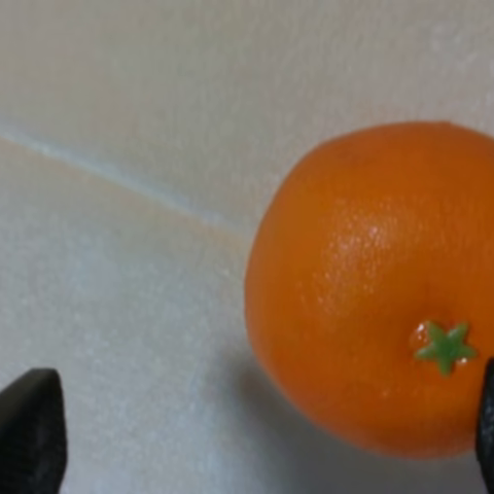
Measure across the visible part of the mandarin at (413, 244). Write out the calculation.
Actual size ≈ 6.7 cm
Edges: (413, 122), (413, 456)
Size in the image = 456 − 122 = 334 px
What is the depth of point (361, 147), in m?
0.123
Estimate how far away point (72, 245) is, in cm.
17.6
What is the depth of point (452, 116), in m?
0.160
